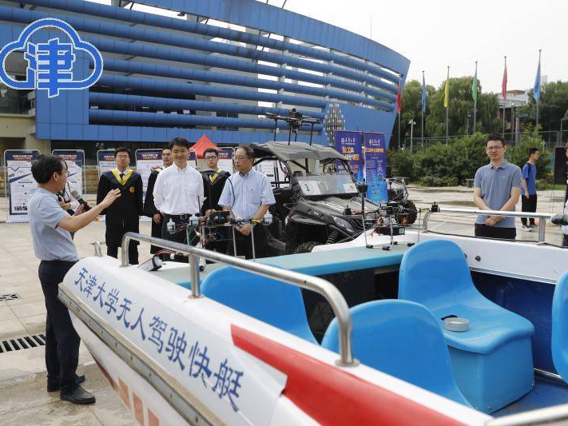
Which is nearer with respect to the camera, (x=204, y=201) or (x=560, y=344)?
(x=560, y=344)

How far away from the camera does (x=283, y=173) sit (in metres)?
8.38

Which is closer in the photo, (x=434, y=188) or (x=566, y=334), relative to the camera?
(x=566, y=334)

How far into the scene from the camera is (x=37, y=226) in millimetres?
3590

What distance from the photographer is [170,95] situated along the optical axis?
3615 centimetres

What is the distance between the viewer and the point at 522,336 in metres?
2.94

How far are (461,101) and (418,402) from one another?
188ft

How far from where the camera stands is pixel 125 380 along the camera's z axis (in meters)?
2.74

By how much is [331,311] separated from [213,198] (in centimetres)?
341

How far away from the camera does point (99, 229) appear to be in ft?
42.3

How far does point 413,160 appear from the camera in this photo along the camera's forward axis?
36742 millimetres

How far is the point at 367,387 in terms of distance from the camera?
1381mm

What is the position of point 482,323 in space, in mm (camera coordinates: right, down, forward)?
(1200, 665, 3078)

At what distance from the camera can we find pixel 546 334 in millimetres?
3232

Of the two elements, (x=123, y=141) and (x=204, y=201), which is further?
(x=123, y=141)

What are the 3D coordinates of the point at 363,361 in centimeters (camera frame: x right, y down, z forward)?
(28, 53, 182)

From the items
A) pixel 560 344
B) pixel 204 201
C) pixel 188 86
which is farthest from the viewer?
pixel 188 86

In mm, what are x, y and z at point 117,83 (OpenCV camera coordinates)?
(-9843, -7673, 30810)

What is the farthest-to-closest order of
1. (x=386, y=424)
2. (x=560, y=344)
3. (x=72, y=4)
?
(x=72, y=4) → (x=560, y=344) → (x=386, y=424)

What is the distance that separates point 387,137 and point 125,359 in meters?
49.7

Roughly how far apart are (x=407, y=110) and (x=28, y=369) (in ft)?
211

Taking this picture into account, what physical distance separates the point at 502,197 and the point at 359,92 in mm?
44768

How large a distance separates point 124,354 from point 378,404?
1648 mm
